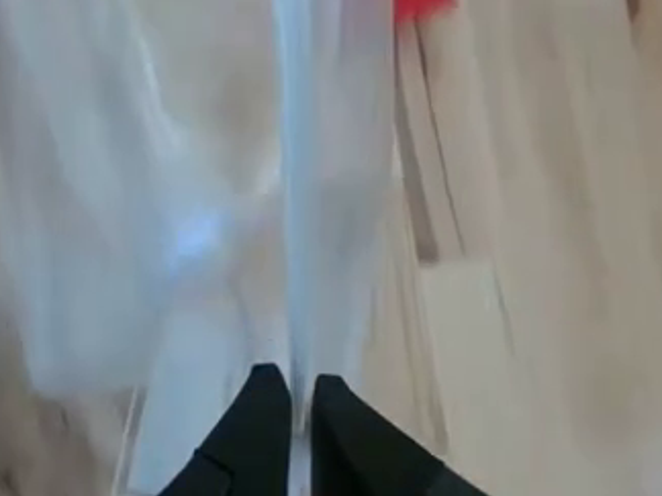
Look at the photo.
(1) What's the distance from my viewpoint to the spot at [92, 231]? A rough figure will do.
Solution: 18 cm
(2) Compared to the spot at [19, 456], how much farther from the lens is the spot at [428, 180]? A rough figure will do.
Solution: 9 cm
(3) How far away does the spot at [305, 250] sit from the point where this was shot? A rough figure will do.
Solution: 21 cm
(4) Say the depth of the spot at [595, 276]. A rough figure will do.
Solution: 26 cm
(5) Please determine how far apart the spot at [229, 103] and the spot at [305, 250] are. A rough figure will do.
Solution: 5 cm
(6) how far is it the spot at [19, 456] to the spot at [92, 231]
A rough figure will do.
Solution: 6 cm
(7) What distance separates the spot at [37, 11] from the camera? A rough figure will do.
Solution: 19 cm
